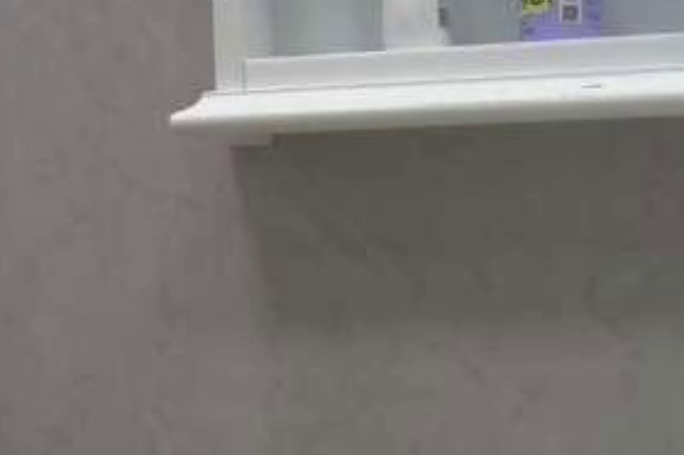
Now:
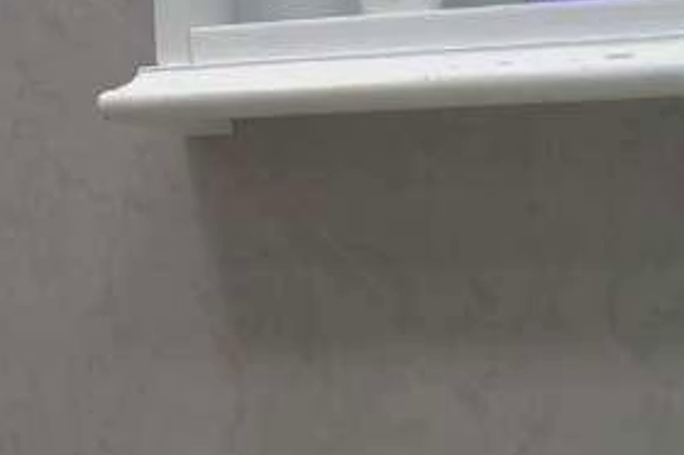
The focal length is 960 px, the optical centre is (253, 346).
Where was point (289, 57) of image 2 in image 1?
[326, 84]
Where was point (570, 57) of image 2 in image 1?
[555, 86]
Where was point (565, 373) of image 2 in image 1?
[553, 347]
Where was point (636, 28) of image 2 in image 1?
[608, 63]
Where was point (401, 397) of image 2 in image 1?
[415, 369]
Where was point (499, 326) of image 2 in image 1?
[497, 308]
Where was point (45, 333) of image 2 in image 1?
[107, 316]
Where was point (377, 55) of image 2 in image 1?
[398, 83]
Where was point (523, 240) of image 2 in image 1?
[518, 236]
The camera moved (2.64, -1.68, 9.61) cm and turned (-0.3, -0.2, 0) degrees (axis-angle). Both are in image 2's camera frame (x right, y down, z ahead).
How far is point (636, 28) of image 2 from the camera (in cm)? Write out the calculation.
Match in image 1: (608, 63)
Lens distortion: small
Corrected for the turn = (608, 63) rotated by (0.3, 0.2, 0) degrees = (612, 57)
Disparity in y = 57 - 28 = 29 px
Pixels from centre = 57 - 346 = -289 px
Depth = (focal length · move down - pixels from centre · move ahead) / disparity = (960 · (-1.68) - (-289) · 9.61) / 29 = (-1612.8 - (-2777.29)) / 29 = 1164.49 / 29 = 40.2 cm
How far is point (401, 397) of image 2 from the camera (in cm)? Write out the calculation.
Match in image 1: (415, 369)
Lens distortion: small
Corrected for the turn = (415, 369) rotated by (0.3, 0.2, 0) degrees = (418, 364)
Disparity in y = 364 - 397 = -33 px
Pixels from centre = 364 - 346 = 18 px
Depth = (focal length · move down - pixels from centre · move ahead) / disparity = (960 · (-1.68) - 18 · 9.61) / (-33) = (-1612.8 - 172.98) / (-33) = -1785.78 / (-33) = 54.1 cm
